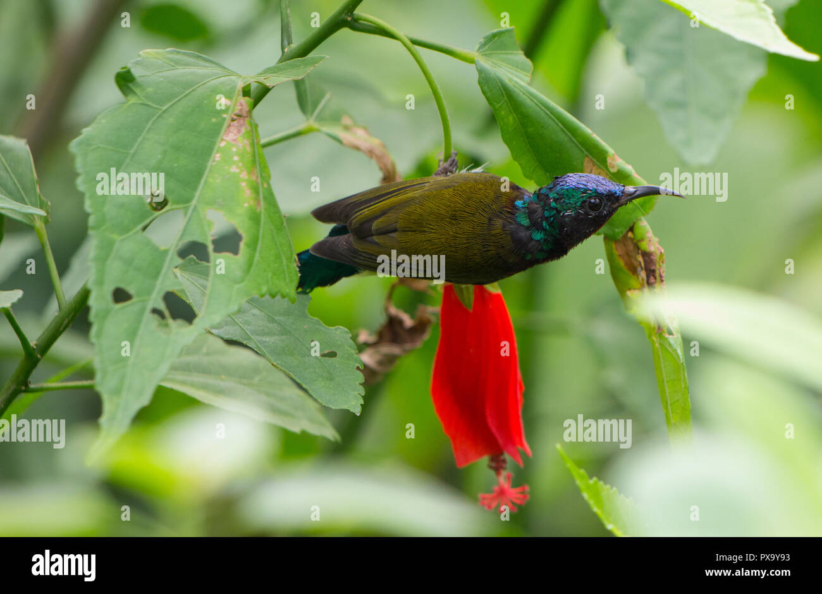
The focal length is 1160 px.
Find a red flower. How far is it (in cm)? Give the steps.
Position in the image: (480, 385)
Edges: (451, 284), (500, 503)
Span in pixels = sqrt((500 - 451)**2 + (503 - 284)**2) = 224 px
Physical span ~ 6.1 cm
Depth = focal length * physical span / span in pixels = 1160 * 6.1 / 224 = 31.6 cm
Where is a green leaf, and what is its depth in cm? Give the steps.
Position in the image: (199, 194)
Edges: (93, 454), (202, 56)
Span in pixels = sqrt((202 - 93)**2 + (454 - 56)**2) = 413 px
Physical span ~ 8.9 cm
Depth = focal length * physical span / span in pixels = 1160 * 8.9 / 413 = 25.0 cm
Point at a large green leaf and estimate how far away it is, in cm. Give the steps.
Position in the image: (588, 154)
Edges: (493, 32), (687, 437)
Span in pixels = sqrt((687 - 493)**2 + (437 - 32)**2) = 449 px
Physical span ~ 11.2 cm
Depth = focal length * physical span / span in pixels = 1160 * 11.2 / 449 = 28.9 cm
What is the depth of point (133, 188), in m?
0.247
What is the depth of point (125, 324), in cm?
23.3
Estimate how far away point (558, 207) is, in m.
0.315
